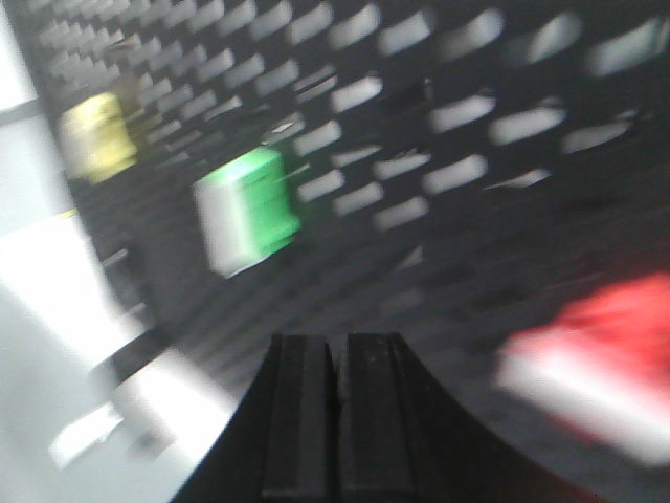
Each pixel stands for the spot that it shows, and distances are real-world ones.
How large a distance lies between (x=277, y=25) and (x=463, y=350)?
0.406 ft

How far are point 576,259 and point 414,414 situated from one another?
0.261 ft

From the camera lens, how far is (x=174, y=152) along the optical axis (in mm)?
249

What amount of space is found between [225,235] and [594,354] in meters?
0.131

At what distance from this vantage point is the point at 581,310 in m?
0.139

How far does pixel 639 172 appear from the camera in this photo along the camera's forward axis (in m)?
0.117

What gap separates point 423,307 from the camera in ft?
0.582

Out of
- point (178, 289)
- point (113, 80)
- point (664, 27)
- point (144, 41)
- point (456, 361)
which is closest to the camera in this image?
point (664, 27)

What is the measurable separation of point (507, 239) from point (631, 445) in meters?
0.068

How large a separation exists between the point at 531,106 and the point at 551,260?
0.137 feet

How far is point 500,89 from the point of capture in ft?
0.424

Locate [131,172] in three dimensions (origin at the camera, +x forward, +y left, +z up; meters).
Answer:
(0.292, 0.114, 0.035)

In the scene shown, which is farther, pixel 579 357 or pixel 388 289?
pixel 388 289

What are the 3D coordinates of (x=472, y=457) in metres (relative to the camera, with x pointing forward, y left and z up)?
(0.067, -0.018, -0.029)

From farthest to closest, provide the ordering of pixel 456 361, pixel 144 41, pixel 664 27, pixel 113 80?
pixel 113 80
pixel 144 41
pixel 456 361
pixel 664 27

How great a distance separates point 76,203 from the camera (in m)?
0.377

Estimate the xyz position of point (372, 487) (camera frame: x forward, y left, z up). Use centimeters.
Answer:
(6.4, -0.5, -3.1)

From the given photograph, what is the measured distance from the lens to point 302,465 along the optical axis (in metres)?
0.069

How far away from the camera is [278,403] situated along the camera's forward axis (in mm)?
82

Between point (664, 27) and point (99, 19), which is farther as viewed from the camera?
point (99, 19)

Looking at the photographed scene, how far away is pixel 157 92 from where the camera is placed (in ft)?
0.780

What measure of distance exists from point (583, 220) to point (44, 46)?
1.002 feet

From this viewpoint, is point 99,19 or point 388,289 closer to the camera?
point 388,289
